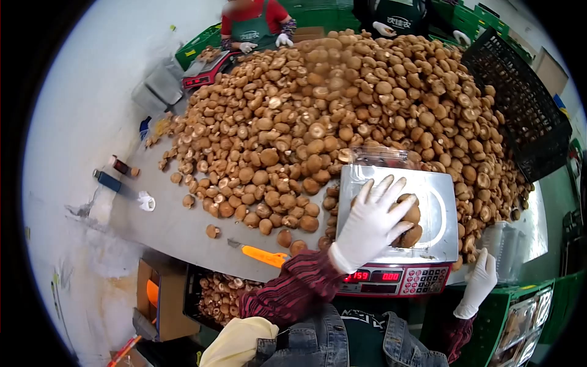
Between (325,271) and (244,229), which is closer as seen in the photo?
(325,271)

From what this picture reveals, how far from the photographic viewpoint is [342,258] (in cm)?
26.4

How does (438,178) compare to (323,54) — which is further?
(323,54)

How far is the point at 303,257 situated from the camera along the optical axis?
29.3cm

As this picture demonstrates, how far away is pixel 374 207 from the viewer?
10.20 inches

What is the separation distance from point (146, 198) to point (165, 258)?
2.772 feet

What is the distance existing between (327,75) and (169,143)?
835 millimetres

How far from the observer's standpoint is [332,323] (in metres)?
0.25

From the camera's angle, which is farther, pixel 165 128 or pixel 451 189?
pixel 165 128

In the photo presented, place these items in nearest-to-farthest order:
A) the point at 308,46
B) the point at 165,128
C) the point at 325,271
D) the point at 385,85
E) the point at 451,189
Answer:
the point at 325,271
the point at 451,189
the point at 385,85
the point at 308,46
the point at 165,128

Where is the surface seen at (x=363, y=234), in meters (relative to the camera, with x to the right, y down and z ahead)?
(0.075, 0.058, 0.254)

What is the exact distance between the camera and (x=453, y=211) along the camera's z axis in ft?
1.17

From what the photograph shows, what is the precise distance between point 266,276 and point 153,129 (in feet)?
3.42

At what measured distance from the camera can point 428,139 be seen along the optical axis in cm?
42.7

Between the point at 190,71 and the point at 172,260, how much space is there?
138.6cm

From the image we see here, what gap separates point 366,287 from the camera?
38.2 centimetres

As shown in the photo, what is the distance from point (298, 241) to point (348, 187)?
19.7 centimetres

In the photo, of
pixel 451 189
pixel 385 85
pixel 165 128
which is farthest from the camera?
pixel 165 128

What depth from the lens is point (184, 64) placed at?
1080 mm

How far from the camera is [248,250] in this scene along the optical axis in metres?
0.47

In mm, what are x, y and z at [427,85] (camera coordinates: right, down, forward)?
(349, -320, 408)

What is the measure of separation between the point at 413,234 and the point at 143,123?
1519 millimetres

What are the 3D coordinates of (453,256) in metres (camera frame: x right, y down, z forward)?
(0.325, 0.143, 0.315)
